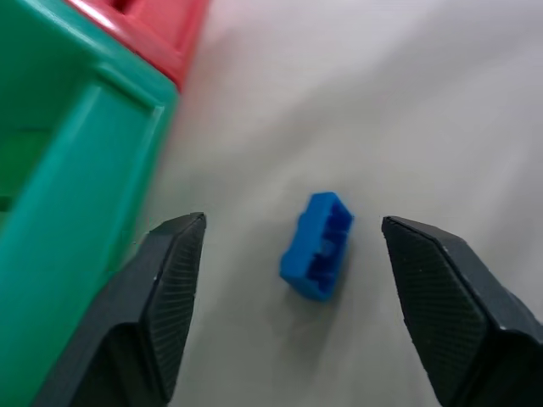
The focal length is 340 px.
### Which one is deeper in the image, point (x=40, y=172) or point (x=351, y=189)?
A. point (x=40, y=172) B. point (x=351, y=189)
B.

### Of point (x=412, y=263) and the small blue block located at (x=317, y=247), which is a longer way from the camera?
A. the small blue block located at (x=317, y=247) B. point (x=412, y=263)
A.

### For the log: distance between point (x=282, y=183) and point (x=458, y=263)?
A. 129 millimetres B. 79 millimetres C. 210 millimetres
B.

